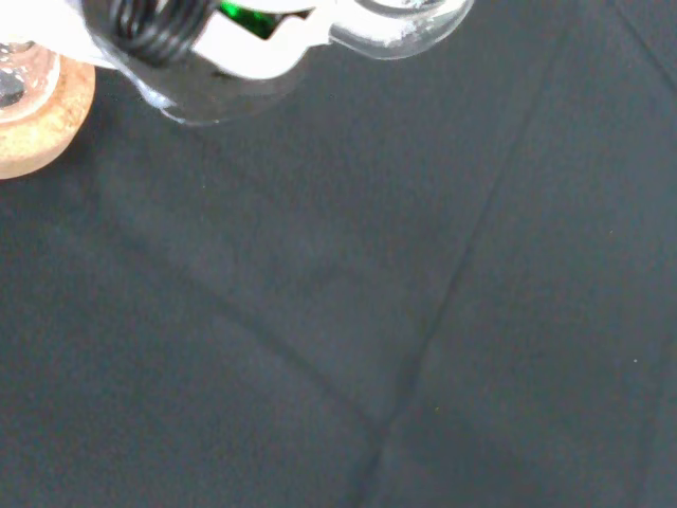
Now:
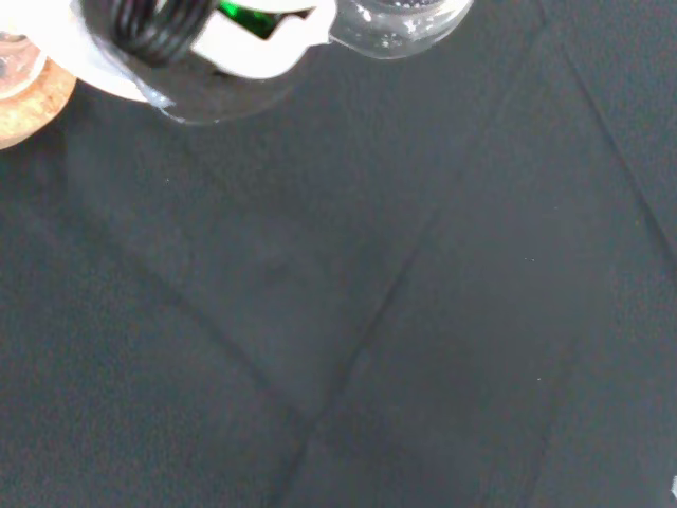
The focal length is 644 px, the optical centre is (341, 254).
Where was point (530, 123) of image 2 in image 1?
[587, 87]
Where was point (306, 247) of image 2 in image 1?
[356, 241]
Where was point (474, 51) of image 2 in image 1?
[515, 19]
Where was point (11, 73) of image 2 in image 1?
[27, 90]
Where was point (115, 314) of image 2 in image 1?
[164, 328]
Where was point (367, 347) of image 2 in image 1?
[435, 341]
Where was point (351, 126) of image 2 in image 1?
[390, 111]
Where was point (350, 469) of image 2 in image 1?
[433, 472]
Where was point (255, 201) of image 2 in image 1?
[297, 199]
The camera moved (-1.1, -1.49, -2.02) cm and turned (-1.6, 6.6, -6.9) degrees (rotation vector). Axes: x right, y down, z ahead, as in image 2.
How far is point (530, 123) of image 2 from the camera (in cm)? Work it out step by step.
Same point in image 1: (587, 87)
Lens distortion: small
With the camera's turn undone = (587, 87) rotated by (1.6, -6.6, 6.9) degrees = (525, 100)
Disparity in y = 100 - 123 = -23 px
Pixels from centre = 100 - 254 = -154 px
Depth = (focal length * move down - pixels from centre * move ahead) / disparity = (644 * (-1.49) - (-154) * (-2.02)) / (-23) = (-959.56 - 311.08) / (-23) = -1270.64 / (-23) = 55.2 cm
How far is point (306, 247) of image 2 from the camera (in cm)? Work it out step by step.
Same point in image 1: (356, 241)
Lens distortion: small
With the camera's turn undone = (356, 241) rotated by (1.6, -6.6, 6.9) degrees = (284, 220)
Disparity in y = 220 - 247 = -27 px
Pixels from centre = 220 - 254 = -34 px
Depth = (focal length * move down - pixels from centre * move ahead) / disparity = (644 * (-1.49) - (-34) * (-2.02)) / (-27) = (-959.56 - 68.68) / (-27) = -1028.24 / (-27) = 38.1 cm
